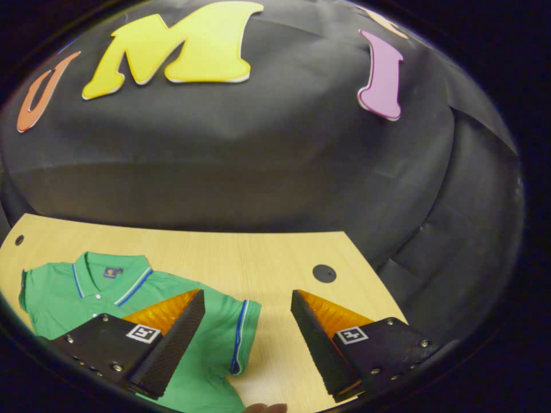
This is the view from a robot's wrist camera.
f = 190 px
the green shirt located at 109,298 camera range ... 0.170 meters.
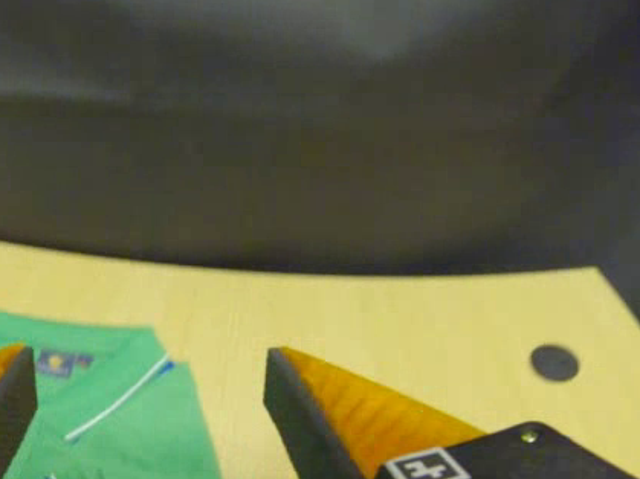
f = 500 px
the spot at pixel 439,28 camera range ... 0.345 meters.
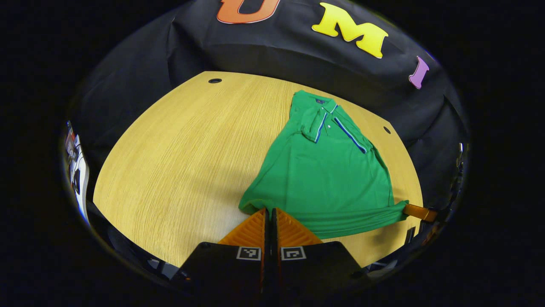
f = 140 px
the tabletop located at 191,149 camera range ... 0.227 meters.
